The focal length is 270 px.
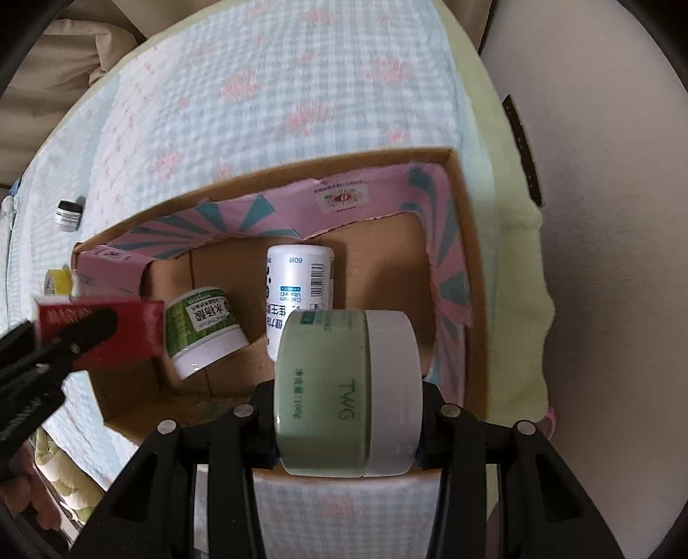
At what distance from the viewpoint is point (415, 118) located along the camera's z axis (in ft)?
0.61

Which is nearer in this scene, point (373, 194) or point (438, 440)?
point (438, 440)

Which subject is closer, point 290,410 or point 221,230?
point 290,410

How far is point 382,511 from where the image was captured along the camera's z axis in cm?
20.7

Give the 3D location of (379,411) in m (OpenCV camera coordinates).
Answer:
(0.010, 0.036, 0.074)

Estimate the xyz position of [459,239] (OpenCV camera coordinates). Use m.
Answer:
(0.052, -0.024, 0.109)

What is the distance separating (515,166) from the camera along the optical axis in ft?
0.64

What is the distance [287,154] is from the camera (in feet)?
0.67

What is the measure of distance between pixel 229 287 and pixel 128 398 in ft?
0.53

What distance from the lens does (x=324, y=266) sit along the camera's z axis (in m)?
0.17

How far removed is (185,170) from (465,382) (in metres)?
0.30

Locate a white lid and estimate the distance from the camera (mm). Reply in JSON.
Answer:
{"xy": [393, 393], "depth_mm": 76}

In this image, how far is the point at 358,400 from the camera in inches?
2.95

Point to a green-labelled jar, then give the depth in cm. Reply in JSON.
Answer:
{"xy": [202, 330], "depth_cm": 17.1}

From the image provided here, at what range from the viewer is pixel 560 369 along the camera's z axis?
1.007 ft

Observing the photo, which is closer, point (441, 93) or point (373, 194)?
point (373, 194)

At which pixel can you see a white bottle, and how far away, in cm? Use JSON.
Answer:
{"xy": [299, 292], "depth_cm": 16.4}

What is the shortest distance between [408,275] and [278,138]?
0.17 meters

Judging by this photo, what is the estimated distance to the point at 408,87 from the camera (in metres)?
0.19

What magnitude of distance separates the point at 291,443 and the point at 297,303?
0.10 metres

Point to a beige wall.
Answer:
[601, 259]
